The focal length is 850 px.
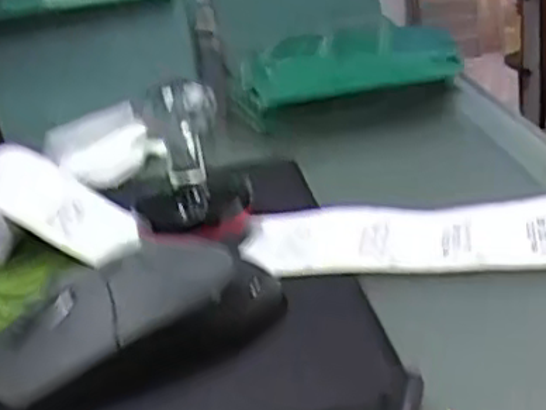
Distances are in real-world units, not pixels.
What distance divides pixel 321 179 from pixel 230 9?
32.6cm

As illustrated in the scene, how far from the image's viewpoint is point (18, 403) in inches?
10.91

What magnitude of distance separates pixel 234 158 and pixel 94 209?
111 millimetres

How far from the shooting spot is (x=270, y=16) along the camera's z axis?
0.805 m

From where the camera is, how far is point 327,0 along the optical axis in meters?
0.752

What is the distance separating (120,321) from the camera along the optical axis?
286 mm

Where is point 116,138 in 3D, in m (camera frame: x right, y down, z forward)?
(-0.090, -0.038, 0.494)

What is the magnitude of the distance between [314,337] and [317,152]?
0.245 metres

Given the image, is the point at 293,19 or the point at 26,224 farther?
the point at 293,19

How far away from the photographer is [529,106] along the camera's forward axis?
6.345 feet

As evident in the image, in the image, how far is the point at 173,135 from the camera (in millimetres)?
378

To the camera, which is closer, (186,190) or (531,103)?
(186,190)

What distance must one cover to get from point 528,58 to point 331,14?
1.131m

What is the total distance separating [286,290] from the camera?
0.358m

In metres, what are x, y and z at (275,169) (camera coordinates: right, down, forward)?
(0.001, -0.020, 0.488)

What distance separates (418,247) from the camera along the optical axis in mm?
368

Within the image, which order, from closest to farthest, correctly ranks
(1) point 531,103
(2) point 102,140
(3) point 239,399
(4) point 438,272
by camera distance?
(3) point 239,399 → (4) point 438,272 → (2) point 102,140 → (1) point 531,103

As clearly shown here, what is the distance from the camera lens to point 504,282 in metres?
0.342

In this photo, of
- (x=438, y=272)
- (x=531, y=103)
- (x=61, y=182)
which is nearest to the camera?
(x=438, y=272)

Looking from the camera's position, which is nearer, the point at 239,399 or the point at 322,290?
the point at 239,399

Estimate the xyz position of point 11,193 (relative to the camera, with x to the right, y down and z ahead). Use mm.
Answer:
(-120, -5, 398)

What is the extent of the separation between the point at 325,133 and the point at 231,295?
9.61 inches
